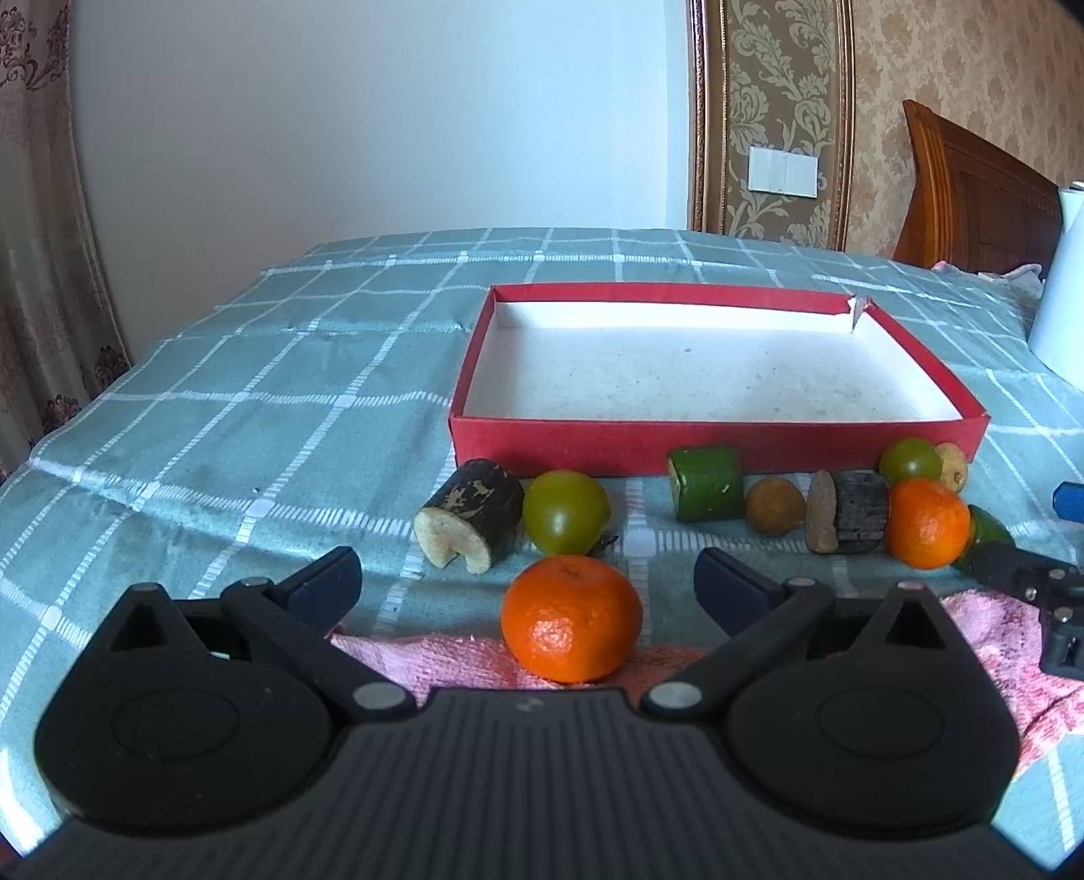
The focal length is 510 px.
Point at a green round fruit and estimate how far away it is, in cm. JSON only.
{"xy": [566, 508], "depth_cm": 18.4}
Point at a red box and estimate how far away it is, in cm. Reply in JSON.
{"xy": [596, 380], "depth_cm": 31.0}
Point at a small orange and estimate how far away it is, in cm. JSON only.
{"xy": [927, 530], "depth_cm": 15.6}
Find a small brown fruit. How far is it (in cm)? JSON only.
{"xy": [773, 502], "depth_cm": 18.9}
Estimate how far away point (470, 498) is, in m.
0.18
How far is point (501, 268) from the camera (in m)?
0.53
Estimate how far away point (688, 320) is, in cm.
37.3
